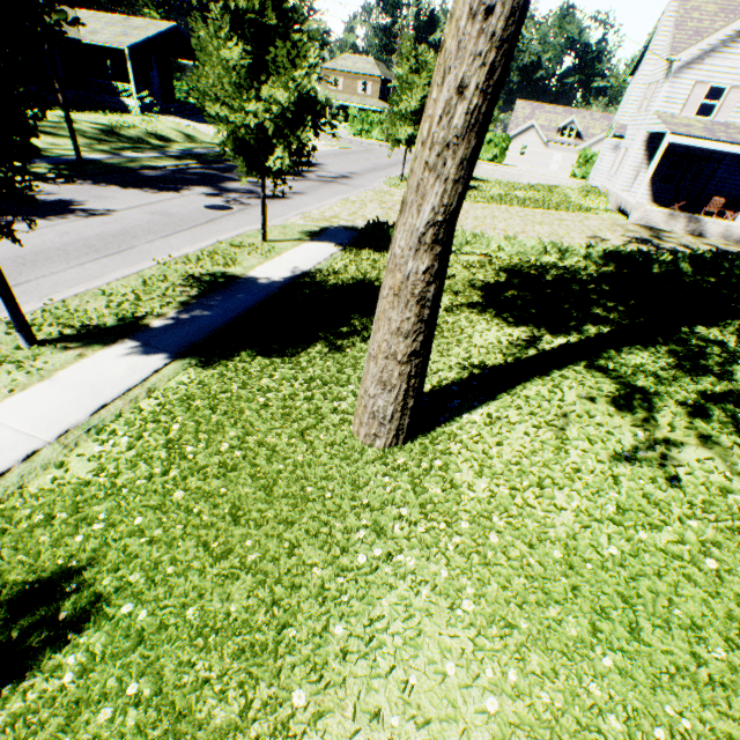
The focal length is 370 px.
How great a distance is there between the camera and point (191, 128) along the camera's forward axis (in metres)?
29.1

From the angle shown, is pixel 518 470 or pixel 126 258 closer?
pixel 518 470

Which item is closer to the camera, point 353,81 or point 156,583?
point 156,583

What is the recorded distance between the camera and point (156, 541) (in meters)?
3.66

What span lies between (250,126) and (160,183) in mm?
9479

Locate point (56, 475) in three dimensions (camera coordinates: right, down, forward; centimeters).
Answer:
(-356, 120, 420)

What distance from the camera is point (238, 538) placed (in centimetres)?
366

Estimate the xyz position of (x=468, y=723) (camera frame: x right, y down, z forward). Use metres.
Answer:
(0.70, 2.49, 2.61)

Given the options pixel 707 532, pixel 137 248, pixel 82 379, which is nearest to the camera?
pixel 707 532

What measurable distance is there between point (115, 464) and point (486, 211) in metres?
19.8

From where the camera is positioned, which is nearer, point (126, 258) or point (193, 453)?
point (193, 453)

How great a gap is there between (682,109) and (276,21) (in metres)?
24.6

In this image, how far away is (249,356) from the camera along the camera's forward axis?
6543 mm

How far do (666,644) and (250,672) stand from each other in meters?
3.33

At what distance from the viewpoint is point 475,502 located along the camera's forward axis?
13.5 ft

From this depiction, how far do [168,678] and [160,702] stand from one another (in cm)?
14

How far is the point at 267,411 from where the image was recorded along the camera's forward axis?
211 inches

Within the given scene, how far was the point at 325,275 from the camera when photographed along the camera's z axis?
1000cm

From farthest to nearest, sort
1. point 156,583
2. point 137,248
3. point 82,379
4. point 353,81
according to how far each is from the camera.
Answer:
1. point 353,81
2. point 137,248
3. point 82,379
4. point 156,583

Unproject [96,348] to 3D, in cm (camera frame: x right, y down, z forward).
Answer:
(-456, -36, 617)

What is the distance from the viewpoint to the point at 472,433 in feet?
16.5

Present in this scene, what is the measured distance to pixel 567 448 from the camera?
4.86 m

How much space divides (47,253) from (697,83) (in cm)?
3119
